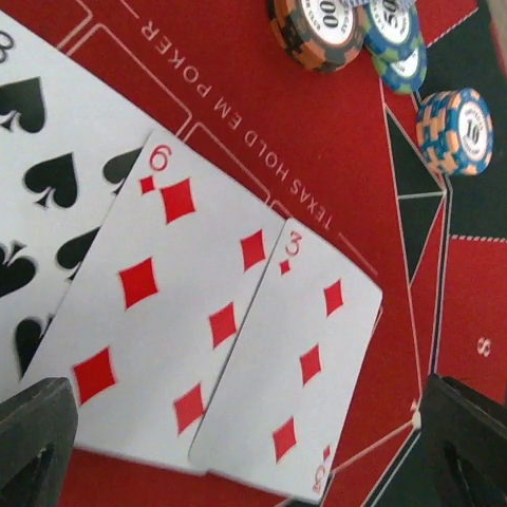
Next: overall length of the card at (271, 425). Answer: Around 87 mm long.
